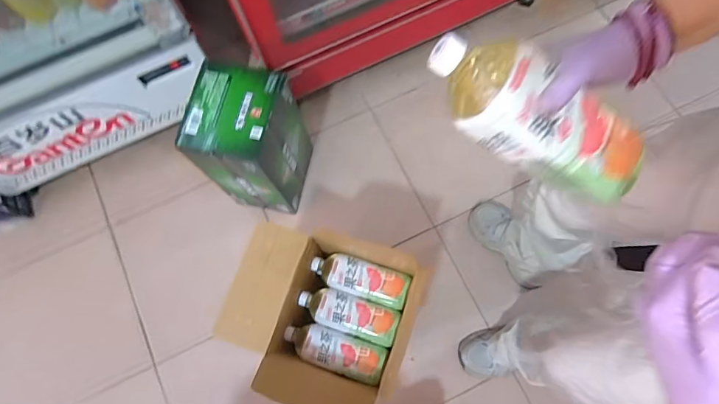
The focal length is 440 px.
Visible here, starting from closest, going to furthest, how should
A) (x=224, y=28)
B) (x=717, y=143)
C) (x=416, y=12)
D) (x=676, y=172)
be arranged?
(x=717, y=143), (x=676, y=172), (x=416, y=12), (x=224, y=28)

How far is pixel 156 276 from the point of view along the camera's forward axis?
125.9cm

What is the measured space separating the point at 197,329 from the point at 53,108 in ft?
2.12

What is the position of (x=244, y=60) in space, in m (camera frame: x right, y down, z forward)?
(-0.377, -0.465, 1.474)

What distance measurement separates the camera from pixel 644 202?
0.58 meters

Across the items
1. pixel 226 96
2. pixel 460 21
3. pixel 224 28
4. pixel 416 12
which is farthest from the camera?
pixel 224 28

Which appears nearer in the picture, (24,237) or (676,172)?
(676,172)

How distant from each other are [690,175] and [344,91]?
95.2 centimetres

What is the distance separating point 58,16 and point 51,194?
551 millimetres

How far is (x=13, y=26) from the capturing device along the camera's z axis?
1063mm

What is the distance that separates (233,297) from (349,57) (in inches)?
27.89

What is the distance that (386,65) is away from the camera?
1.28 meters

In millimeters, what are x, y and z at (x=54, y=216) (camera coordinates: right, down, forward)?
(-893, 42, 1337)

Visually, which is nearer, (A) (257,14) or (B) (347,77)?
(A) (257,14)

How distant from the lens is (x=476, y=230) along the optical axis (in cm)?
116.0

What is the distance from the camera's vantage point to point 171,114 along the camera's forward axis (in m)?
1.25

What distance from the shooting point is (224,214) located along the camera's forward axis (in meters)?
1.25

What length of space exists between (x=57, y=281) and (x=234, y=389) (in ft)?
2.01

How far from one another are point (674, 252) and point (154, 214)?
4.236 feet

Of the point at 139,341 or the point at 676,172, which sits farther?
the point at 139,341

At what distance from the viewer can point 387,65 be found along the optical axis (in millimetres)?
1281

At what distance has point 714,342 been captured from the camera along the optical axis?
0.687 ft

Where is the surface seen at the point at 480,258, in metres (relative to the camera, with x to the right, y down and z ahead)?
(0.322, 0.150, 1.162)
